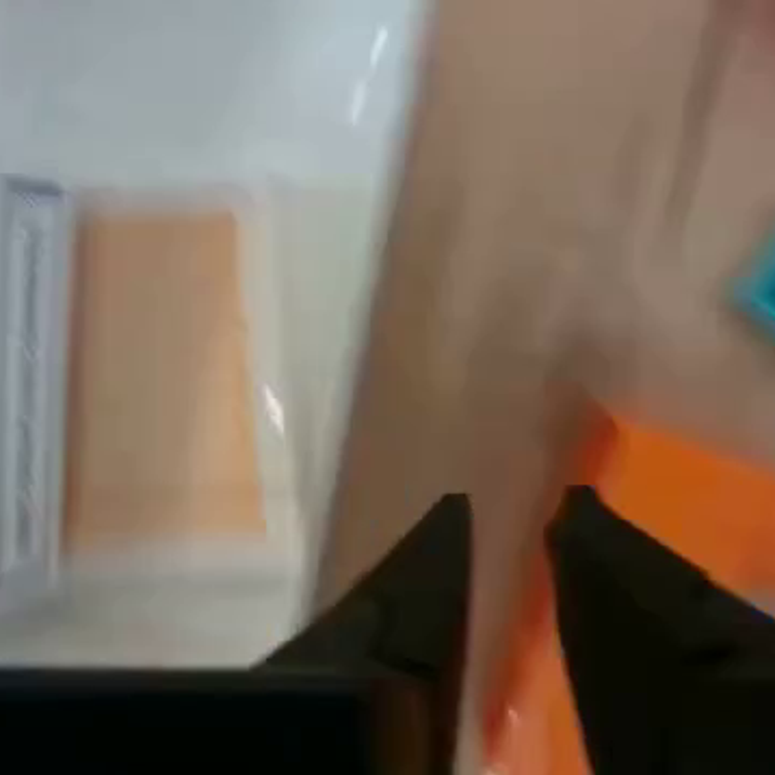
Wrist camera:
(1) What's the left-right separation from the fingertips to the orange block at (698, 516)? [inches]
Solution: 1.7 inches right.
(2) How far should the end effector advance along its axis to be level with the orange block at (698, 516)? [inches]
Solution: 1.4 inches.
